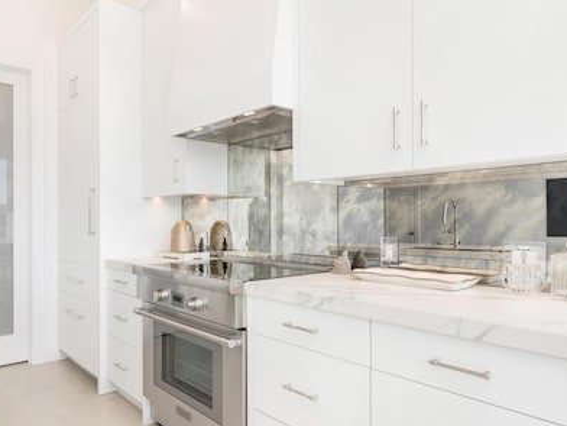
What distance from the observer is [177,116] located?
2557 mm

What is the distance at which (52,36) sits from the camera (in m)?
3.66

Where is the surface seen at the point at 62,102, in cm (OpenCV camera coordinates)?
(-175, -87, 350)

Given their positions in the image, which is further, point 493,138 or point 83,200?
point 83,200

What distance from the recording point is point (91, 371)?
2934 millimetres

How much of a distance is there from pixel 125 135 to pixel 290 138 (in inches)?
46.4

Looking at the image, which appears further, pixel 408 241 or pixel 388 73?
pixel 408 241

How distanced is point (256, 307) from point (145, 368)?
41.0 inches

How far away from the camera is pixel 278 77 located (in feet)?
6.45

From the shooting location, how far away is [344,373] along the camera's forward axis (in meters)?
1.44

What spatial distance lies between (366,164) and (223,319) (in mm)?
853

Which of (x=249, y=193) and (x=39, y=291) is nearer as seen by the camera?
(x=249, y=193)

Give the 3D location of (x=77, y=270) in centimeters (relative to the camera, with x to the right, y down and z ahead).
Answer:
(-150, 42, 318)

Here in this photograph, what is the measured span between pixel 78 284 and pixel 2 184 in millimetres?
1091

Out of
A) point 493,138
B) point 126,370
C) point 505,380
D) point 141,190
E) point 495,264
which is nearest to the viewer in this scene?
point 505,380

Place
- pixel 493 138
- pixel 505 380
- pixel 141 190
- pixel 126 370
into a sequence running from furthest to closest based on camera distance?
pixel 141 190, pixel 126 370, pixel 493 138, pixel 505 380

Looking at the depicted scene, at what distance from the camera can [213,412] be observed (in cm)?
195

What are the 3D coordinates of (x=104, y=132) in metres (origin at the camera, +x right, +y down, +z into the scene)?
(-1.19, -0.53, 2.95)

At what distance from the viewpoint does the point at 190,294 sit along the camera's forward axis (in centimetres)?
210

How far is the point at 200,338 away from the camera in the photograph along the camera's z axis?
2002mm

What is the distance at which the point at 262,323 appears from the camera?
1736 millimetres

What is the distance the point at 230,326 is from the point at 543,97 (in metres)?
1.32

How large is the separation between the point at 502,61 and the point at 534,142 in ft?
0.84
